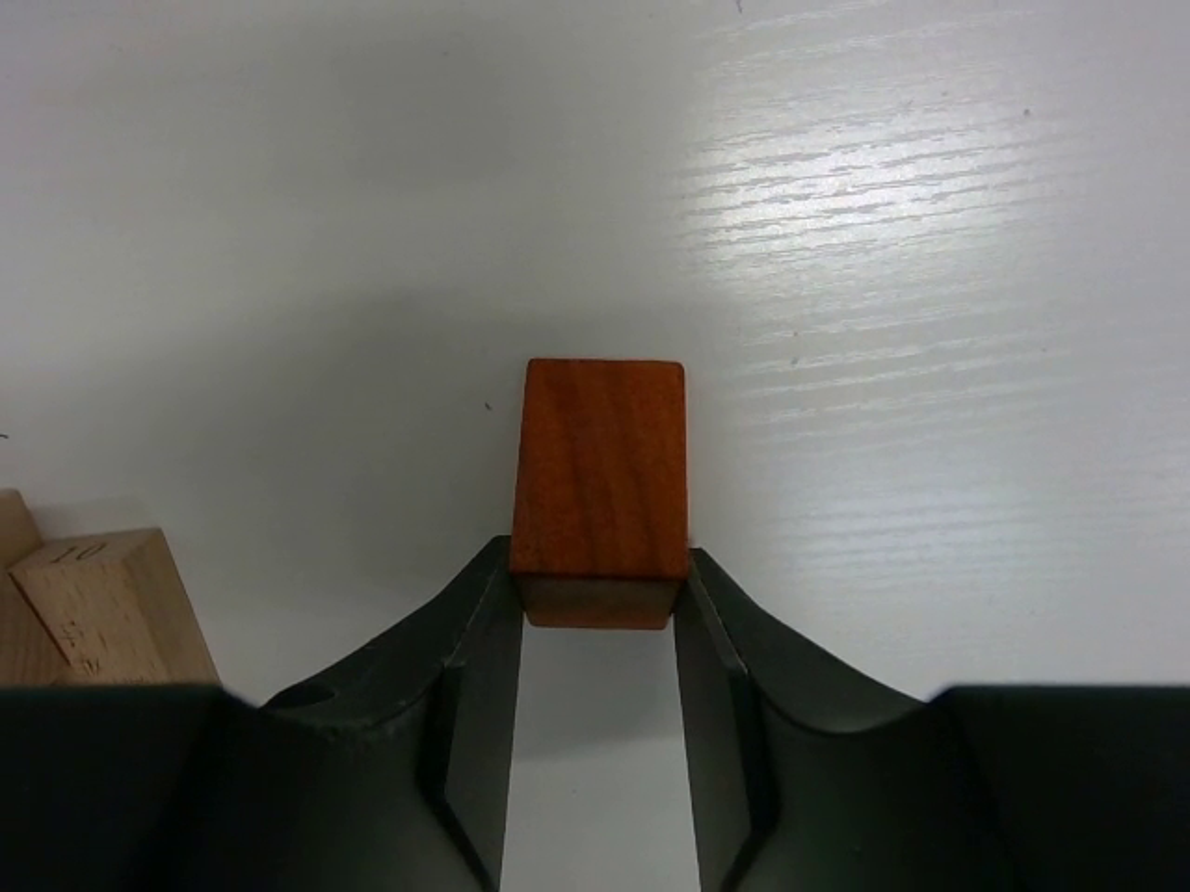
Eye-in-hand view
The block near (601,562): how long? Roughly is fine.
Approximately 5 centimeters.

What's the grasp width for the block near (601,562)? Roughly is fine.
3 centimeters, roughly.

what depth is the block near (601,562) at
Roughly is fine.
Close to 12 centimeters.

